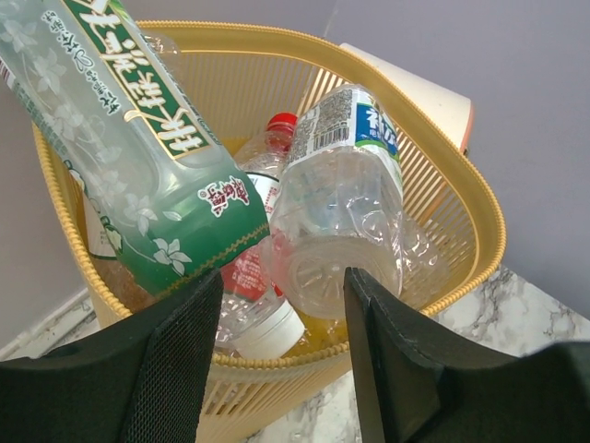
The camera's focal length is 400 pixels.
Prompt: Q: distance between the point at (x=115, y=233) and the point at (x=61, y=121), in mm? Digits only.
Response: 44

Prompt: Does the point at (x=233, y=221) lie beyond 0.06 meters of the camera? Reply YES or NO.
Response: YES

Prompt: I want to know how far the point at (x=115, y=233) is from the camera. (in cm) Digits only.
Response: 14.5

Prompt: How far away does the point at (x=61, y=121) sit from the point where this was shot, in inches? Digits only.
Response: 5.6

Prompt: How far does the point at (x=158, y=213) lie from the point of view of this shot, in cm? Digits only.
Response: 13.9

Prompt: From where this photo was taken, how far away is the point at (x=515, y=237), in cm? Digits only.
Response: 68.8

